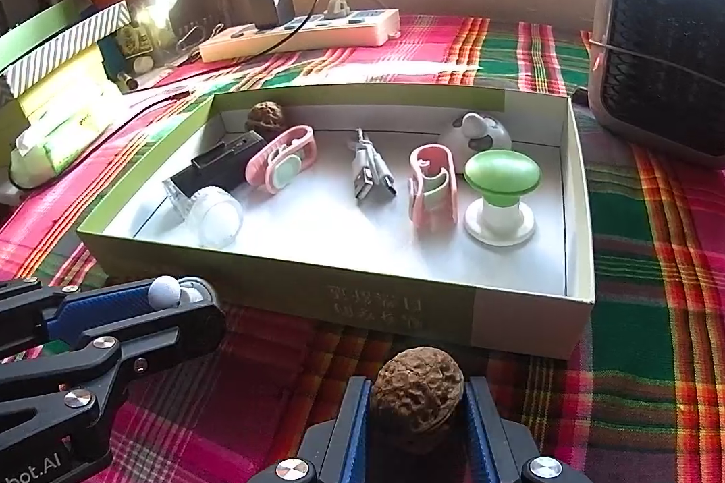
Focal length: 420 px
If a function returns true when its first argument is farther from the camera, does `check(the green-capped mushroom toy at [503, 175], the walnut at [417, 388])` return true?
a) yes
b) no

a) yes

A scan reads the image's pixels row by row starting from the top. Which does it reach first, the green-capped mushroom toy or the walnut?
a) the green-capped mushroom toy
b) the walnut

a) the green-capped mushroom toy

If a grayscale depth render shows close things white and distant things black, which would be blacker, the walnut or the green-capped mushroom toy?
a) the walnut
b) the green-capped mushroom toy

b) the green-capped mushroom toy

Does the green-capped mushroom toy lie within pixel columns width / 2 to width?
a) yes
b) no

a) yes

